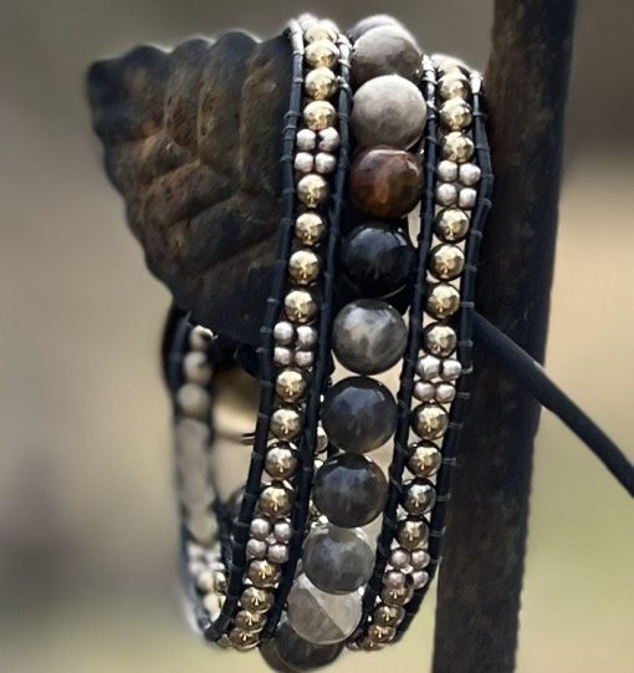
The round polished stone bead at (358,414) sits 13.3 cm from the camera.
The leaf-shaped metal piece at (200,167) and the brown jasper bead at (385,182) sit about 1.9 cm from each other.
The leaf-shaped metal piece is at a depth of 14.1 cm.
